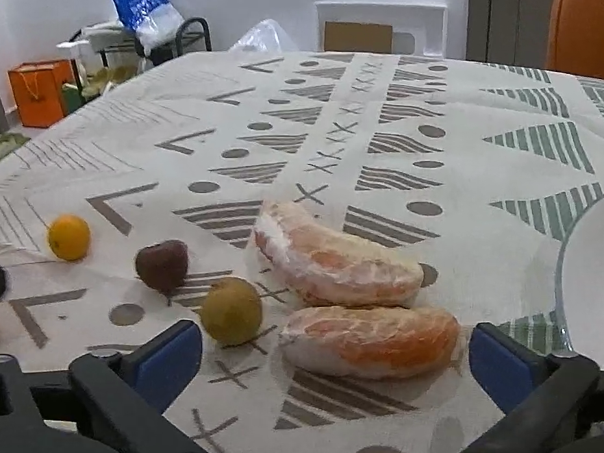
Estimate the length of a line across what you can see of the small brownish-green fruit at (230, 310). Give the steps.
Real size ≈ 2.5 cm
Opposite edges: (210, 290), (255, 335)
Apparent size = sqrt((255 - 210)^2 + (335 - 290)^2) = 64 px
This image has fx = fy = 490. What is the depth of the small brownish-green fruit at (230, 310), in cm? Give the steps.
Distance = focal length * real size / apparent size = 490 * 2.5 / 64 = 19.1 cm
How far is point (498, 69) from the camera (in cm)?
43.3
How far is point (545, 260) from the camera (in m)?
0.216
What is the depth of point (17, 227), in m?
0.261
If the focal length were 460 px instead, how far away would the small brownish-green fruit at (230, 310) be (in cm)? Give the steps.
Distance = focal length * real size / apparent size = 460 * 2.5 / 64 = 18.0 cm
